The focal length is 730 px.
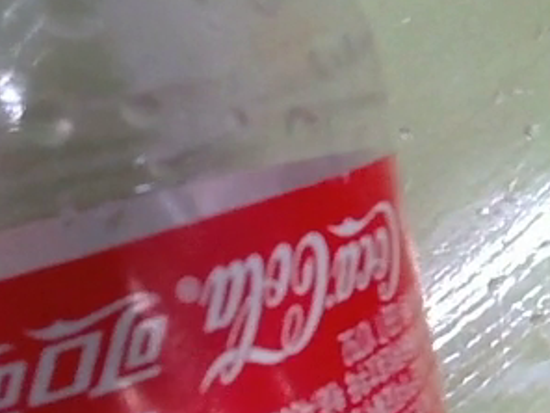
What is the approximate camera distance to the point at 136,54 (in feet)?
0.33

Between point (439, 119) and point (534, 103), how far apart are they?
0.01m

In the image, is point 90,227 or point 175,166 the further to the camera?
point 175,166

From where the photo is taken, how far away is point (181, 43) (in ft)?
0.33

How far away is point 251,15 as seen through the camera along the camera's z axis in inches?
4.06

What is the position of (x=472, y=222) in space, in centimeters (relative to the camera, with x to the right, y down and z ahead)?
(2.9, 0.3, 11.0)

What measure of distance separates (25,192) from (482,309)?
0.07 meters

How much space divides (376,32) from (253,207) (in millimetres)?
60

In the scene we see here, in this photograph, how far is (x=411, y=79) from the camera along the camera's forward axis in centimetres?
10.8

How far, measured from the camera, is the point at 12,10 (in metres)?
0.10

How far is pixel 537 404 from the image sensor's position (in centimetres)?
11.3

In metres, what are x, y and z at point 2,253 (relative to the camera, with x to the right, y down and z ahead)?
(-0.019, 0.003, 0.049)

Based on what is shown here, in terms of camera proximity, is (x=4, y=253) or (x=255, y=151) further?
(x=255, y=151)

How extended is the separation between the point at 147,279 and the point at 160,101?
5.5cm

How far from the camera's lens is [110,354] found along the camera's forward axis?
0.156 feet

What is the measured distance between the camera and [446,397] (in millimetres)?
110

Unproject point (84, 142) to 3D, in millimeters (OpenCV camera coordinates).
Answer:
(-26, -9, 99)

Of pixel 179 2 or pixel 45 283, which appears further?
pixel 179 2

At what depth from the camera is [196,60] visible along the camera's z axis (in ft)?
0.33

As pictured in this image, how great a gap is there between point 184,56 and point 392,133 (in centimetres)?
3.1
